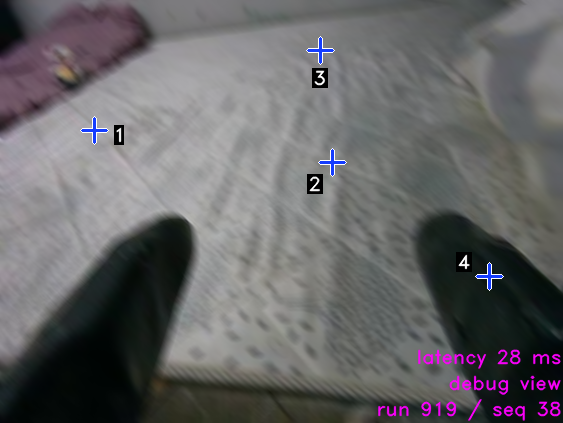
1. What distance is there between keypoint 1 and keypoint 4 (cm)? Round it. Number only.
75
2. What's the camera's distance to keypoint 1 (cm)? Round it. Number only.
68
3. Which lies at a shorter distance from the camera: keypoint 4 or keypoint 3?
keypoint 4
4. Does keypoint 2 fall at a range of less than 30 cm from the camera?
No.
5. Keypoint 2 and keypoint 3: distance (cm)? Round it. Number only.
57
